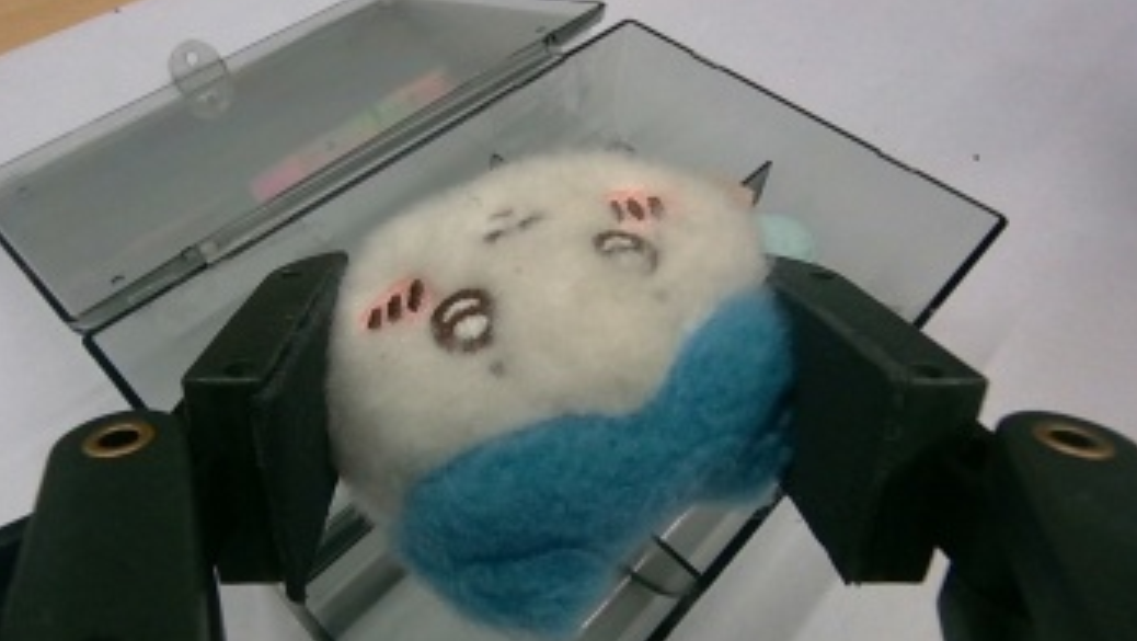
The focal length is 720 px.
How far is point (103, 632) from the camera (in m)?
0.050
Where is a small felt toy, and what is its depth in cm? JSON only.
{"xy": [560, 363], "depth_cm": 7.0}
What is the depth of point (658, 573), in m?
0.162
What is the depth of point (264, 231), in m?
0.171
